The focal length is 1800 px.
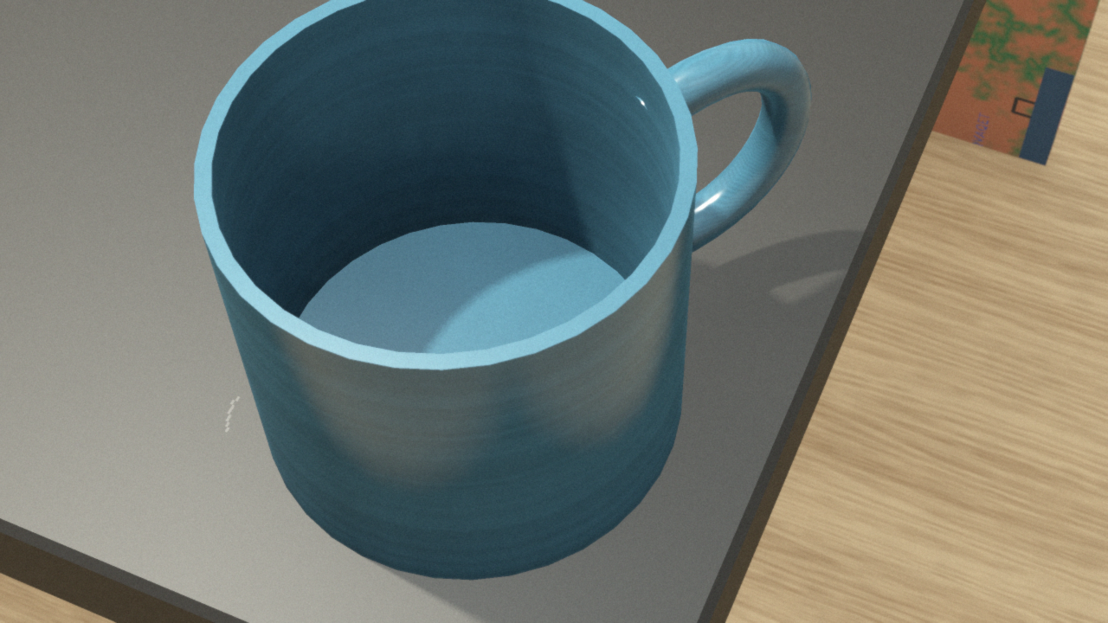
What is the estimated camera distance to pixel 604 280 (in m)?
0.385

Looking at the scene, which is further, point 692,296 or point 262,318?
point 692,296

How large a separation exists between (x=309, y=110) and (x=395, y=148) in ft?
0.093

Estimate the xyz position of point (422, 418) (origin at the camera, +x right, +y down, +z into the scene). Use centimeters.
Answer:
(-2.2, 1.8, 30.0)

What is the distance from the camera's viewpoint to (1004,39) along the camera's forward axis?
124.8 cm

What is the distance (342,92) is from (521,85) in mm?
35

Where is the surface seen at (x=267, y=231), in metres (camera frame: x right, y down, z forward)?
(-0.056, -0.016, 0.352)

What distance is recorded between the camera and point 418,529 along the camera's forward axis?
335 millimetres

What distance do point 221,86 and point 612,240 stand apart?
0.108 m

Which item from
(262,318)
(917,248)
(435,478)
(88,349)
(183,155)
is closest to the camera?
(262,318)

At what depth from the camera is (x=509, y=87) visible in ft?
1.168

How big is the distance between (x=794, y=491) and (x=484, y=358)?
919 mm

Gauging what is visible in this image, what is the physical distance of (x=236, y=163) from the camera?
0.328 metres

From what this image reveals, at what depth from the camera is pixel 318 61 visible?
0.338 m

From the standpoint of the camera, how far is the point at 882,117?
16.29 inches

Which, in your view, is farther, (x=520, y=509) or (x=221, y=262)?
(x=520, y=509)

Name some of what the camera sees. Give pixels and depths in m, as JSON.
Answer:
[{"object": "mug", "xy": [470, 244], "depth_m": 0.392}]

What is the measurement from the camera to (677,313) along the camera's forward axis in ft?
1.058
